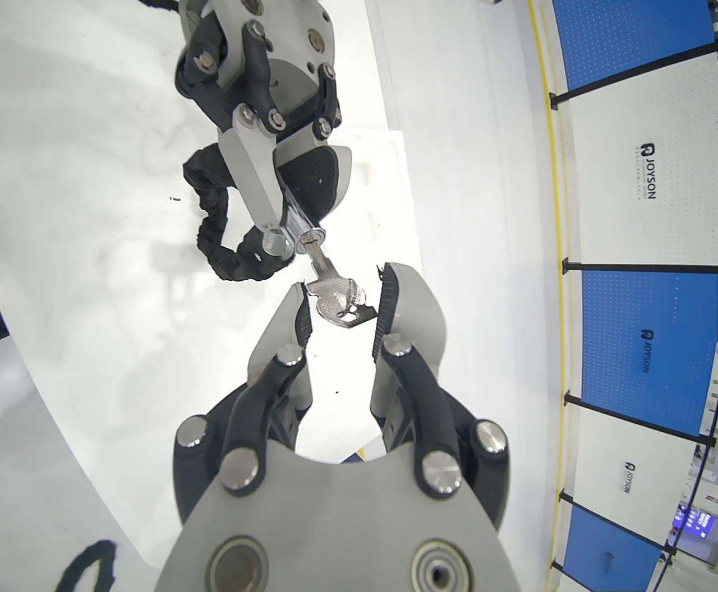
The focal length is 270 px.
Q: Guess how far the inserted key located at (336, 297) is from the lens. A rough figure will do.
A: 13 centimeters.
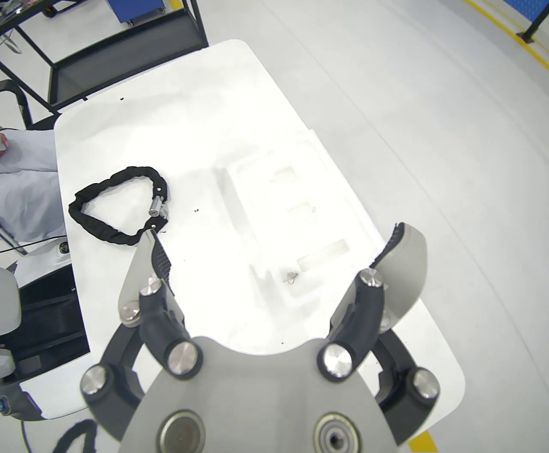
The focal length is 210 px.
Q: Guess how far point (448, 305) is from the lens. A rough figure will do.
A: 86 centimeters.
